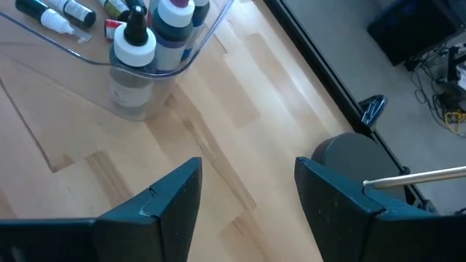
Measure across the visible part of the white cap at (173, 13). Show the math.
True size ≈ 2.7 cm
Edge pixels: (159, 13), (193, 13)
Size in pixels = 193 − 159 = 34 px
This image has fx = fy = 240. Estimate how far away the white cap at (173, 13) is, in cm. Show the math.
Depth = focal length × true size / size in pixels = 240 × 2.7 / 34 = 19.1 cm
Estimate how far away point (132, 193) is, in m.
0.22
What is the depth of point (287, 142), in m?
0.31
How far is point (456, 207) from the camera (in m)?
1.96
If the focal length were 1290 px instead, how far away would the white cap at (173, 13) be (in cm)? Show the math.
Depth = focal length × true size / size in pixels = 1290 × 2.7 / 34 = 102.4 cm
